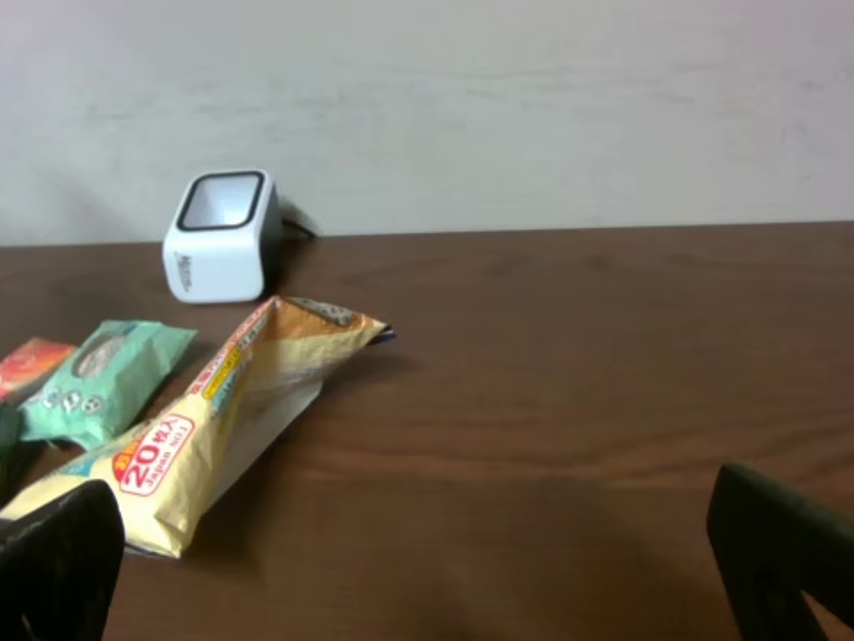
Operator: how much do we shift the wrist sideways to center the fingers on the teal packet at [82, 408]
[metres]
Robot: 0.200m to the left.
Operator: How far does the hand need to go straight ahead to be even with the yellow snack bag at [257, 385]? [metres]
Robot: 0.202m.
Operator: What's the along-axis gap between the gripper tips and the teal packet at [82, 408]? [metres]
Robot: 0.226m.
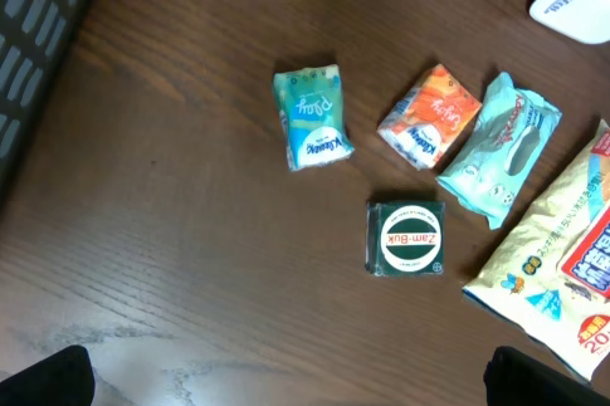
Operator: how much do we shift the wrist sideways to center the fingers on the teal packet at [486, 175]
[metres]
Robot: 0.167m to the right.
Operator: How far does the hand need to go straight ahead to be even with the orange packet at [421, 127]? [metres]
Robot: 0.262m.
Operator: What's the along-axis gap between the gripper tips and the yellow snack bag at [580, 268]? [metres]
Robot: 0.224m.
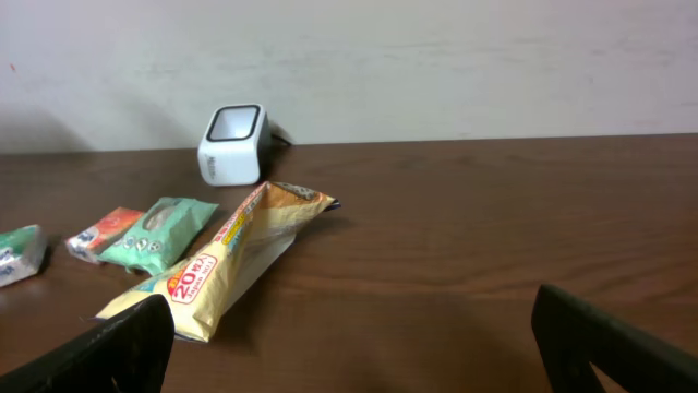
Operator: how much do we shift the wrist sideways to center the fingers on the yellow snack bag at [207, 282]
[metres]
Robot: 0.098m to the left.
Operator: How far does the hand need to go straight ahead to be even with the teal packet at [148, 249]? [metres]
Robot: 0.228m.
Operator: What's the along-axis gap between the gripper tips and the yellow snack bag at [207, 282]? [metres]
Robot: 0.128m.
